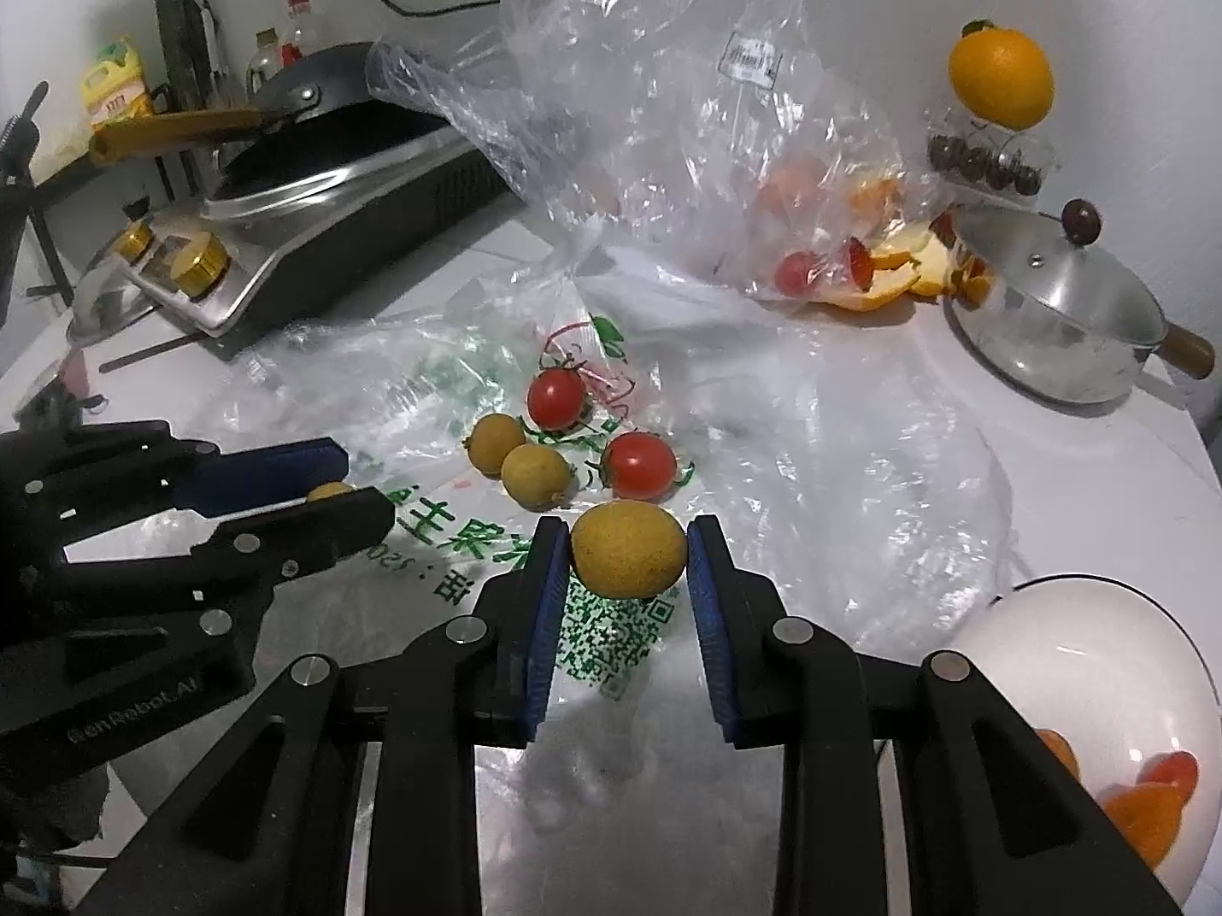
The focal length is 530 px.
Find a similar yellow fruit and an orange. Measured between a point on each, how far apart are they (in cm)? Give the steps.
Similar yellow fruit: pixel (626, 544), depth ≈ 10.8 cm
Orange: pixel (997, 70), depth ≈ 27.5 cm
Gap in the image plane ≈ 40.4 cm
Depth gap = 27.5 - 10.8 = 16.7 cm
Distance = sqrt(gap in the image plane^2 + depth gap^2) = sqrt(40.4^2 + 16.7^2) = 43.7 cm
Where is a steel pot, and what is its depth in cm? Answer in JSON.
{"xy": [1044, 302], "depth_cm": 21.1}
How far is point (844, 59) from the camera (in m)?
0.416
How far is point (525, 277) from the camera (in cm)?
24.8
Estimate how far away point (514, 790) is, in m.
0.125
